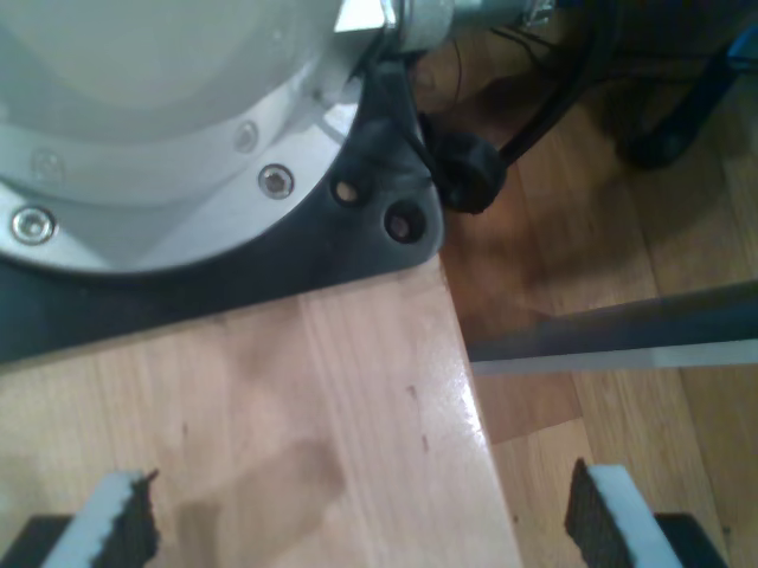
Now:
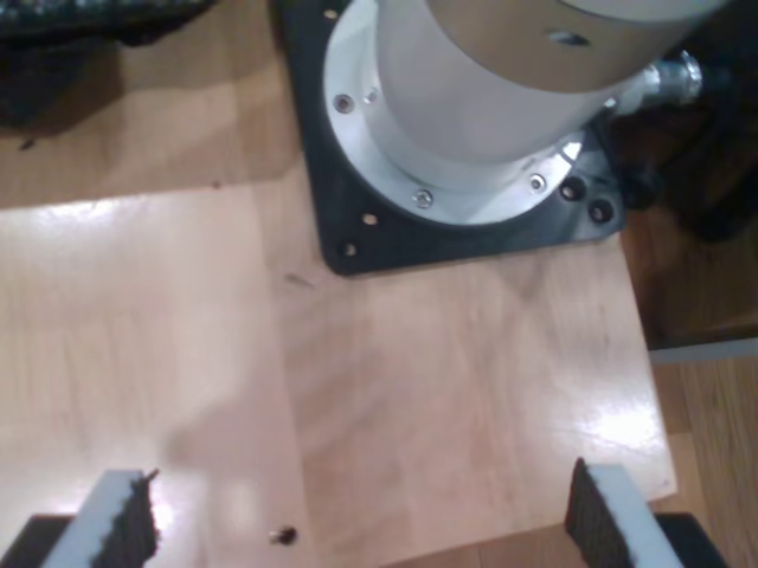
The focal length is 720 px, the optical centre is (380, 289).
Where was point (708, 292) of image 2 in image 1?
[594, 264]
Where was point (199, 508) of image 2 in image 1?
out of view
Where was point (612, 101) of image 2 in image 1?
moved
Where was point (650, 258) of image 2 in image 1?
[531, 230]
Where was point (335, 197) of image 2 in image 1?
out of view
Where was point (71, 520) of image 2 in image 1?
on the gripper
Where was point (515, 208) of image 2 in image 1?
[216, 237]
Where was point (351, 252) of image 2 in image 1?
out of view
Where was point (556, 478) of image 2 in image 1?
out of view
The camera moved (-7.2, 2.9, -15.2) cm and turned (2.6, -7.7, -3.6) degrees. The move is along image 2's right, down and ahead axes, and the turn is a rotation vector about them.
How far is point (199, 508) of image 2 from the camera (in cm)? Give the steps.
In image 1: out of view, so can't triangulate
Estimated depth ≈ 29.7 cm
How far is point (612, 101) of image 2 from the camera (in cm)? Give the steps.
In image 1: it moved, so can't triangulate
Estimated depth ≈ 21.0 cm
